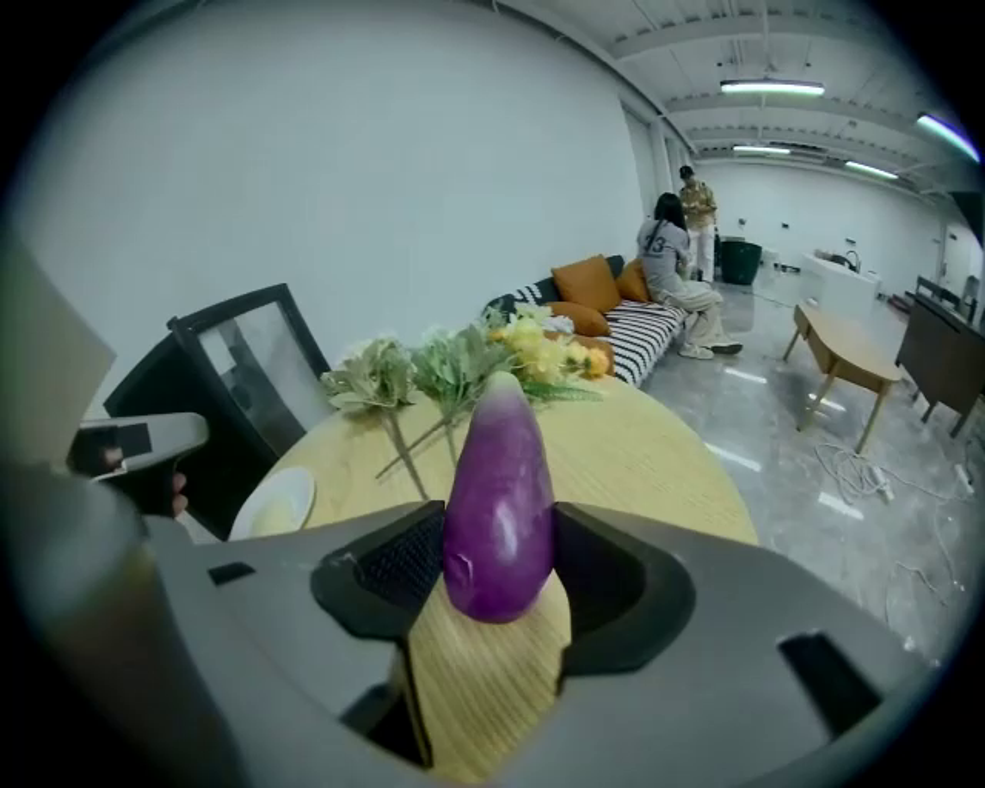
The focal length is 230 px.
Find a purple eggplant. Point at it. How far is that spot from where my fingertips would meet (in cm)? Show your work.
Where the fingertips would meet: at (485, 499), depth ≈ 10.7 cm
Purple eggplant: at (497, 516), depth ≈ 9.3 cm
Forward = object depth - fingertip depth = 9.3 - 10.7 = -1.4 cm
Right of the fingertips ≈ 0.6 cm
Down from the fingertips ≈ 0.1 cm
Total distance = √(forward² + right² + down²) = √((-1.4)² + 0.6² + 0.1²) = 1.5 cm
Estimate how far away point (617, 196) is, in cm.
158.0
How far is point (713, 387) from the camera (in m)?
1.082
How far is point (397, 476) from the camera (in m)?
0.233
